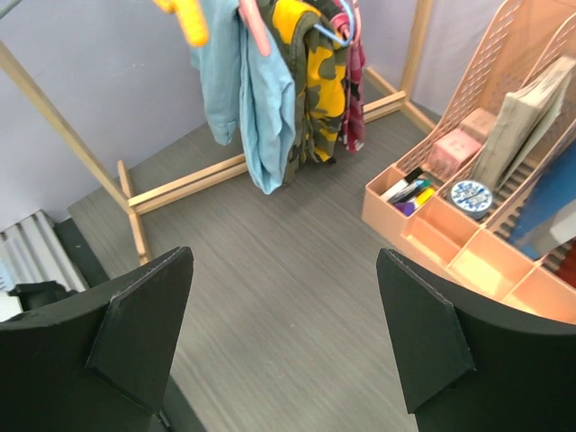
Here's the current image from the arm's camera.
Is the gap between the fingertips and the light blue trousers at (x=262, y=118) smaller than 24 inches? -> yes
